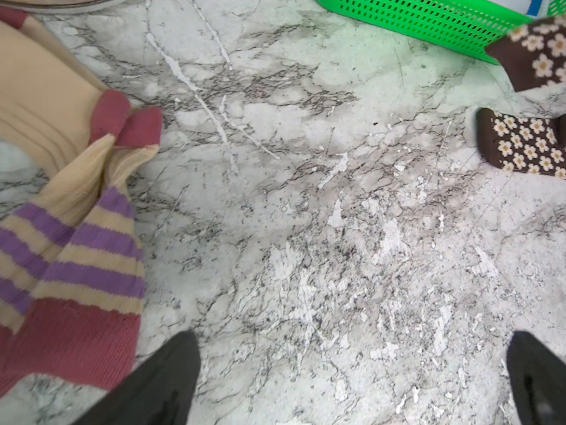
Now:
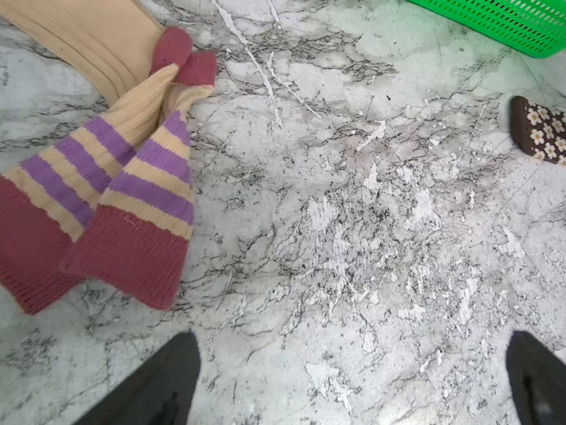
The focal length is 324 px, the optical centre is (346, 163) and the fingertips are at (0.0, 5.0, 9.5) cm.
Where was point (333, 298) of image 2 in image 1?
[301, 349]
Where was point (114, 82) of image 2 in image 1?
[52, 154]
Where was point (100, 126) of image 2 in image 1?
[32, 211]
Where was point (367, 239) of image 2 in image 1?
[335, 280]
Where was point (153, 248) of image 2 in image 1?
[100, 332]
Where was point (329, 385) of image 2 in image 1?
out of view
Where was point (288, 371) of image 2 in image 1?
out of view
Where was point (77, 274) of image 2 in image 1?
[18, 372]
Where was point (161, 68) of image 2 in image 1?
[97, 139]
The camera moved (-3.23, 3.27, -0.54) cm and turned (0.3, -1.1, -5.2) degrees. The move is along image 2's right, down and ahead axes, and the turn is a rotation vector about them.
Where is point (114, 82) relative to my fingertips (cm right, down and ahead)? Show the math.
Same point in image 1: (52, 154)
Lens distortion: small
Corrected for the turn = (52, 154) rotated by (-0.3, 1.1, 5.2) degrees = (65, 130)
Disparity in x = 65 - 114 = -49 px
Pixels from centre = 65 - 346 = -281 px
Depth = (focal length · move right - pixels from centre · move ahead) / disparity = (324 · (-3.23) - (-281) · (-0.54)) / (-49) = (-1046.52 - 151.74) / (-49) = -1198.26 / (-49) = 24.5 cm
Right of the camera ≈ -17.7 cm
Down from the camera ≈ -5.7 cm
Offset = (right, down, depth) - fingertips = (-17.7, -5.7, 24.5) - (0.0, 5.0, 9.5) = (-17.7, -10.7, 15.0) cm
Would the fingertips close on that exact spot? no
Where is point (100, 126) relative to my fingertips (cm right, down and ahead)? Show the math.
Same point in image 1: (32, 211)
Lens distortion: small
Corrected for the turn = (32, 211) rotated by (-0.3, 1.1, 5.2) degrees = (41, 184)
Disparity in x = 41 - 100 = -59 px
Pixels from centre = 41 - 346 = -305 px
Depth = (focal length · move right - pixels from centre · move ahead) / disparity = (324 · (-3.23) - (-305) · (-0.54)) / (-59) = (-1046.52 - 164.7) / (-59) = -1211.22 / (-59) = 20.5 cm
Right of the camera ≈ -15.6 cm
Down from the camera ≈ -2.2 cm
Offset = (right, down, depth) - fingertips = (-15.6, -2.2, 20.5) - (0.0, 5.0, 9.5) = (-15.6, -7.2, 11.0) cm
Would the fingertips close on that exact spot? no
